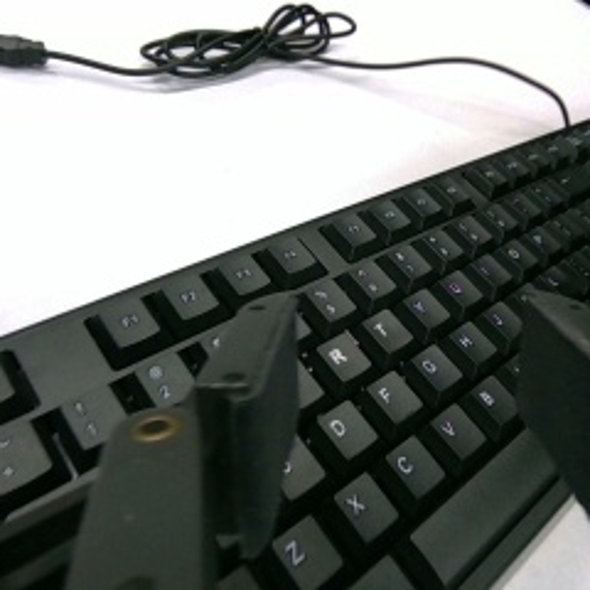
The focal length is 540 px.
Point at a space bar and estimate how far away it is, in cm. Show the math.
Pixel: (458, 534)
Edge pixels: (460, 492), (502, 534)
Size in the image = sqrt((502 - 460)**2 + (534 - 492)**2) = 59 px
True size ~ 1.5 cm
Distance = focal length * true size / size in the image = 540 * 1.5 / 59 = 13.7 cm
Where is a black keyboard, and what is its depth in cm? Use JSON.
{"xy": [426, 490], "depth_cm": 14.4}
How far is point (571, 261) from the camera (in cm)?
22.6
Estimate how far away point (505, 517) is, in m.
0.147
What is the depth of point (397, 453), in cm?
14.9
